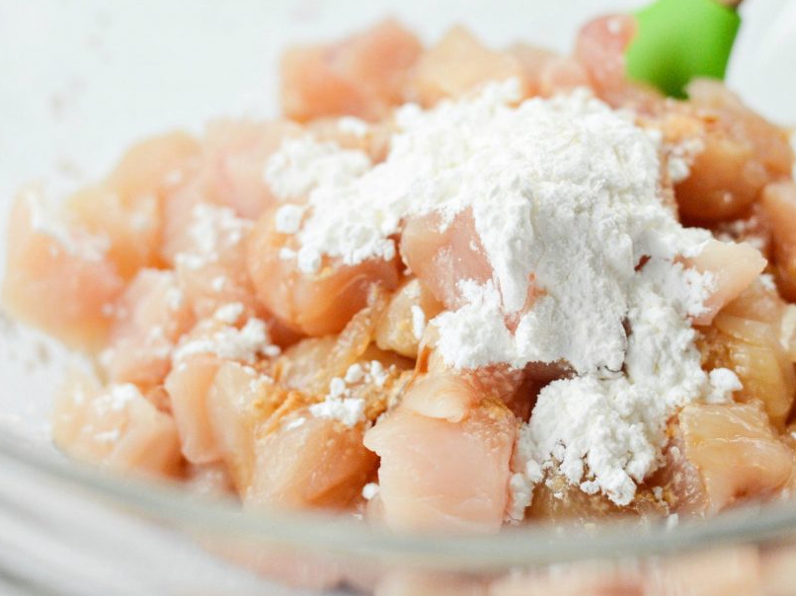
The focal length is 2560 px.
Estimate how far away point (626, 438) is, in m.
0.402
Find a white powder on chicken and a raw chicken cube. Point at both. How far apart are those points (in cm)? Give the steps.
White powder on chicken: pixel (540, 258), depth ~ 40.7 cm
Raw chicken cube: pixel (58, 274), depth ~ 45.6 cm
Offset across the image ~ 8.5 cm
Depth offset = 45.6 - 40.7 = 4.9 cm
Straight-line distance = sqrt(offset across the image**2 + depth offset**2) = sqrt(8.5**2 + 4.9**2) = 9.8 cm
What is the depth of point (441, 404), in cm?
40.0
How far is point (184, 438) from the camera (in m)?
0.432
